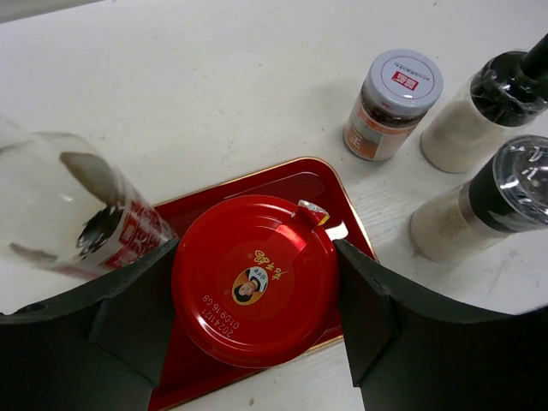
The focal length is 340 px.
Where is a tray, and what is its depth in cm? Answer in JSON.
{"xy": [191, 374], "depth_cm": 27.8}
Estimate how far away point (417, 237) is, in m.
0.31
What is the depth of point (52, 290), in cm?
30.1
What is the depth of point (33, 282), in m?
0.30
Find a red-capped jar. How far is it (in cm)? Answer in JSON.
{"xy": [255, 273], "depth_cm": 12.8}
